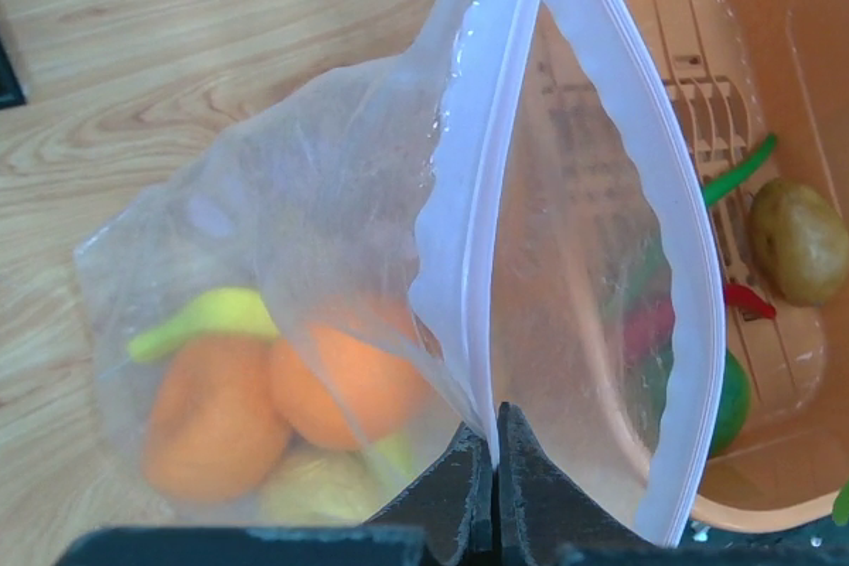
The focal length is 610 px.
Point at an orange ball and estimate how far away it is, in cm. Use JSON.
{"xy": [218, 437], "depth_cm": 33.7}
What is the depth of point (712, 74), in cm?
45.4
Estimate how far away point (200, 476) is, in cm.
33.7
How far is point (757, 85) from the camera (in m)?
0.46
